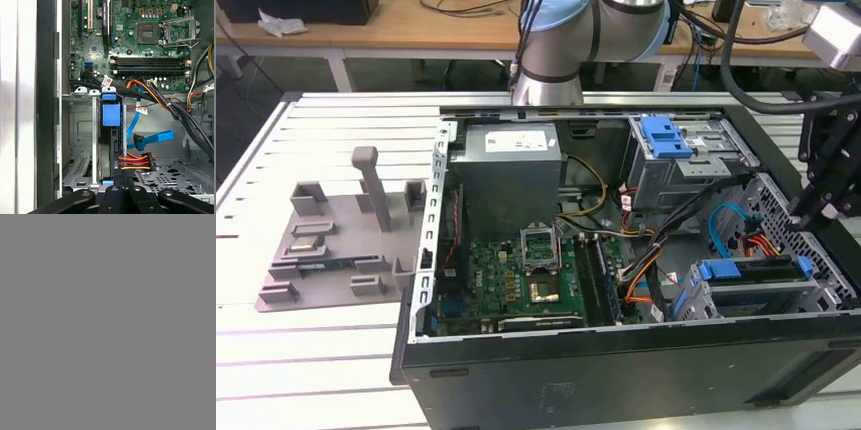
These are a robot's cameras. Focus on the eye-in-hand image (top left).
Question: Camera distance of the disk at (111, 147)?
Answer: Maybe 22 centimeters.

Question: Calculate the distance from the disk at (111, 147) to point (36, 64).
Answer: I'd say 13 centimeters.

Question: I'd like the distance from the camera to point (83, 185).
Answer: Roughly 22 centimeters.

